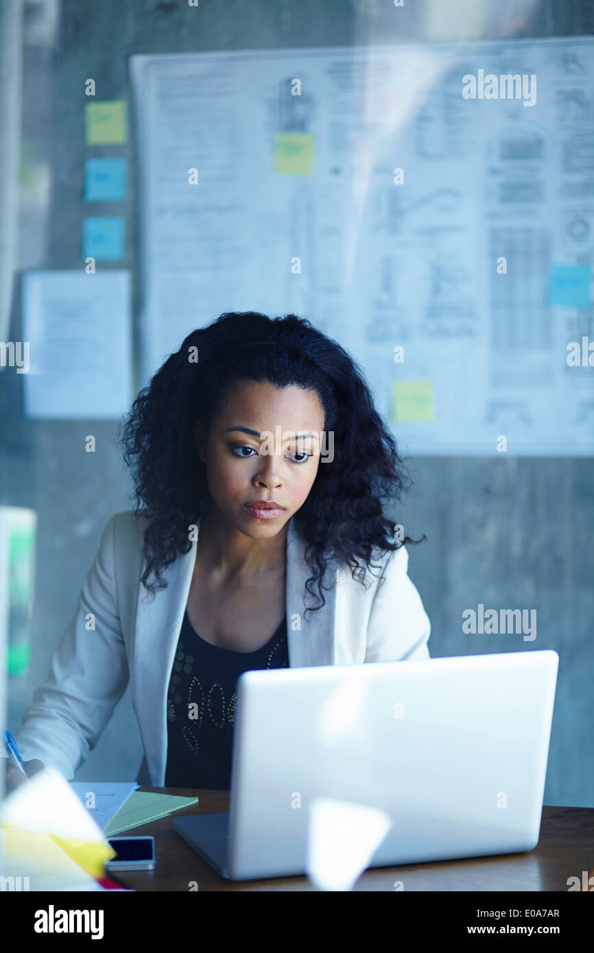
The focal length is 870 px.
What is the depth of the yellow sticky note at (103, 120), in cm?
229.9
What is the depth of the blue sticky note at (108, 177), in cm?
230.3
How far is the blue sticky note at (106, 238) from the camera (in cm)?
231.6
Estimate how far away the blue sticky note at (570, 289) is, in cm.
221.9
